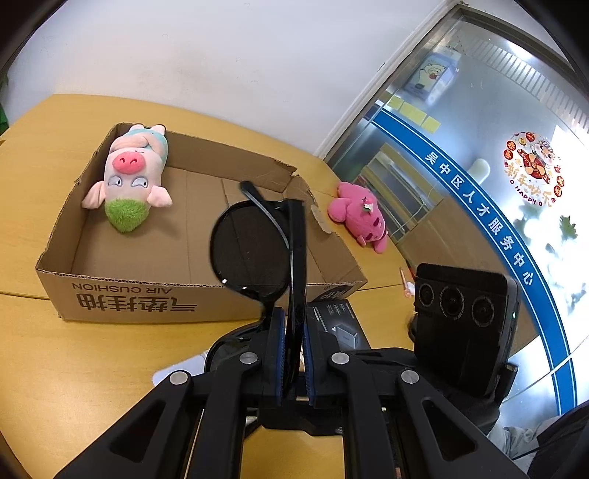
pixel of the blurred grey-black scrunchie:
no blurred grey-black scrunchie in view
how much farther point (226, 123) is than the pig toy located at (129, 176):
22.1 inches
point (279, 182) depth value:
22.3 inches
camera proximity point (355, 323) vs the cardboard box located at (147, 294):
the cardboard box located at (147, 294)
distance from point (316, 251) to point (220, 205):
8.5 inches
